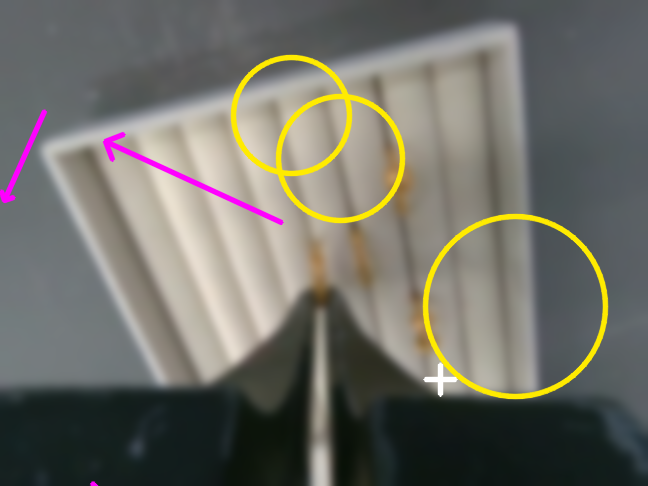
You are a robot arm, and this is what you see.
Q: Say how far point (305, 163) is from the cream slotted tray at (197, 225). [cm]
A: 4.3 cm
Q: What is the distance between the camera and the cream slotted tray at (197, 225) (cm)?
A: 15.2 cm
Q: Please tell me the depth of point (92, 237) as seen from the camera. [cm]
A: 13.8 cm
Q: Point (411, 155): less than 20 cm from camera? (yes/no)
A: yes
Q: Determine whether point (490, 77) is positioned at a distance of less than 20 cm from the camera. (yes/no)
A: yes
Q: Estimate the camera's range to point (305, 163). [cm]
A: 14.1 cm
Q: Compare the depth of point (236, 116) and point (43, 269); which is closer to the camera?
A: point (236, 116)
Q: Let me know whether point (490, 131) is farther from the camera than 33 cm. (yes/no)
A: no
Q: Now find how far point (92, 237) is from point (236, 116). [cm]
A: 5.7 cm
